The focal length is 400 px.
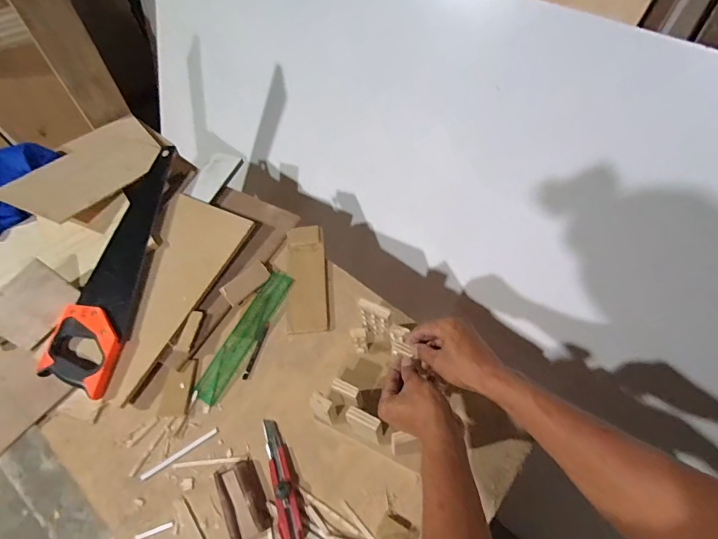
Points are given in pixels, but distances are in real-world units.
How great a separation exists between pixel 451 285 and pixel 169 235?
700mm

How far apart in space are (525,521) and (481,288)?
80.7 cm

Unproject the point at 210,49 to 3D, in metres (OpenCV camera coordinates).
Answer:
(-0.474, -0.703, 1.277)

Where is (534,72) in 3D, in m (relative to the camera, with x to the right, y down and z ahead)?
(0.360, -0.403, 0.820)

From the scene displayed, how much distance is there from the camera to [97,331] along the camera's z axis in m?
0.67

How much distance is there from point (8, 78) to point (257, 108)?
0.95m

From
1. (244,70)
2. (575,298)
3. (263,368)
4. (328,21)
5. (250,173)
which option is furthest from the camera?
(250,173)

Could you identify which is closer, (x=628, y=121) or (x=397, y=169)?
(x=628, y=121)

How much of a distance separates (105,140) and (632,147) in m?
1.15

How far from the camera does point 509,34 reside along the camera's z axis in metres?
0.82

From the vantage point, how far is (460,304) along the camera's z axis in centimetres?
108.0

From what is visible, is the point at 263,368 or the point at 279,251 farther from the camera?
the point at 279,251

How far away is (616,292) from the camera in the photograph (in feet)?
2.85

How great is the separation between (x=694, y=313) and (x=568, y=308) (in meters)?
0.23

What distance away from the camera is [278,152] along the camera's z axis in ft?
4.27

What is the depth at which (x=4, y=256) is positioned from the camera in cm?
75.3

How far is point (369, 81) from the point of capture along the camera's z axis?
1037 millimetres

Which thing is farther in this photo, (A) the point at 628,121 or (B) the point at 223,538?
(A) the point at 628,121

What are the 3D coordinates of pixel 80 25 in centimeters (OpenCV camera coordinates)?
(-60.9, -53.2, 87.2)

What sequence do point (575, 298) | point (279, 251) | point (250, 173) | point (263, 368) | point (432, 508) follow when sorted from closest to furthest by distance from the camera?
1. point (432, 508)
2. point (263, 368)
3. point (279, 251)
4. point (575, 298)
5. point (250, 173)

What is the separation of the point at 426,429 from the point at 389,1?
0.94m

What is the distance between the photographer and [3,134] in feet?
5.87

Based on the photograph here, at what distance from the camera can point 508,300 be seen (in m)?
1.01
